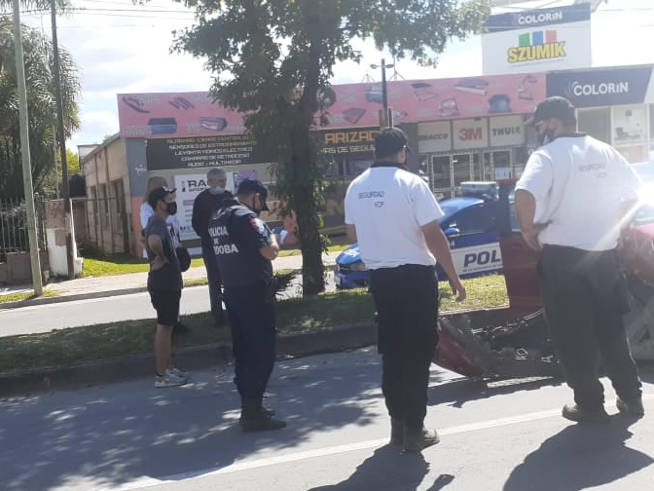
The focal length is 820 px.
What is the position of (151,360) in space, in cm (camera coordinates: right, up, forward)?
(-171, -112, 799)

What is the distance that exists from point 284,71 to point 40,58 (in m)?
14.5

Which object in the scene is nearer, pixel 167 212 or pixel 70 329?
pixel 167 212

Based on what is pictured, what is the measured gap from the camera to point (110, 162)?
29114mm

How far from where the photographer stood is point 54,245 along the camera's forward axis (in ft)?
69.7

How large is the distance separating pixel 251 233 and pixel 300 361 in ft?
9.18

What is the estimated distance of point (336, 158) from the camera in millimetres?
26423

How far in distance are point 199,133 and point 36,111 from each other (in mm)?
4728

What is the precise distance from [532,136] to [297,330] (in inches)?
796

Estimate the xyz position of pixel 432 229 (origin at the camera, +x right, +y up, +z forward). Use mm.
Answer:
(608, 93, 4738)

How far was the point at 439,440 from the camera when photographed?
501 centimetres

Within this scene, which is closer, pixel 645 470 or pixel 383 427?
pixel 645 470

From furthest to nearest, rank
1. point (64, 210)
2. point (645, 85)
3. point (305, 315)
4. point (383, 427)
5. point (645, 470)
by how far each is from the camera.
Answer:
1. point (645, 85)
2. point (64, 210)
3. point (305, 315)
4. point (383, 427)
5. point (645, 470)

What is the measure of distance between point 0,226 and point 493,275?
558 inches

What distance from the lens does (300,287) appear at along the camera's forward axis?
11795 mm

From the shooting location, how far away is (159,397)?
6.94m

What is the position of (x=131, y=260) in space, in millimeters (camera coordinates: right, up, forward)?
(-6045, -467, 25418)

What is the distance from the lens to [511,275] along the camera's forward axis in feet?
24.0

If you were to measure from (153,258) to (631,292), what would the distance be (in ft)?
12.8

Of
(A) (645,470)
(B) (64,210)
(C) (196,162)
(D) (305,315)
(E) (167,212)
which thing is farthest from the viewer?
(C) (196,162)

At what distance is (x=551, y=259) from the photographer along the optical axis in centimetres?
505

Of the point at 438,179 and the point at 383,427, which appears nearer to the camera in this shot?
the point at 383,427

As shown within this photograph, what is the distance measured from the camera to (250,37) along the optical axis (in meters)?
10.3
